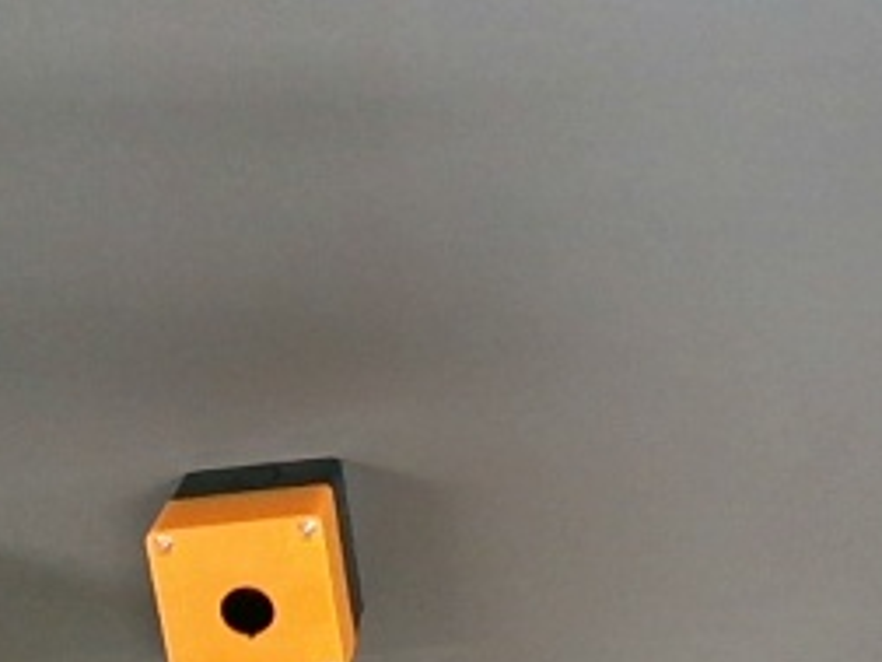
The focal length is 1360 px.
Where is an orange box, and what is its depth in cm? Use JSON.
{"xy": [253, 572], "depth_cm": 55.3}
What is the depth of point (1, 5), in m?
0.559
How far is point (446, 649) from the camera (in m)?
0.629
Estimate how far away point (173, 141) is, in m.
0.573
